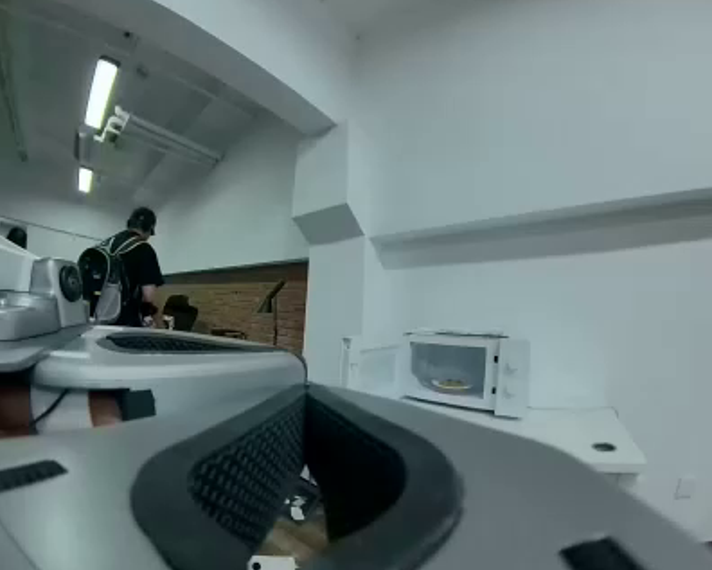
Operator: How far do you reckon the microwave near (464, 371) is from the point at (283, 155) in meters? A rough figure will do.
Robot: 2.1
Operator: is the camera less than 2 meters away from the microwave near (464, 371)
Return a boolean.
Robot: True
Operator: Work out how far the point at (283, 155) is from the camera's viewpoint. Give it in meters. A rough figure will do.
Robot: 2.1
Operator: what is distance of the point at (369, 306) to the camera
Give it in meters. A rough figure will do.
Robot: 1.4
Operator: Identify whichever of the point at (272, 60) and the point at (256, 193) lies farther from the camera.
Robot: point at (256, 193)
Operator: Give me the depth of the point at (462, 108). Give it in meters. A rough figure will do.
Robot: 1.2
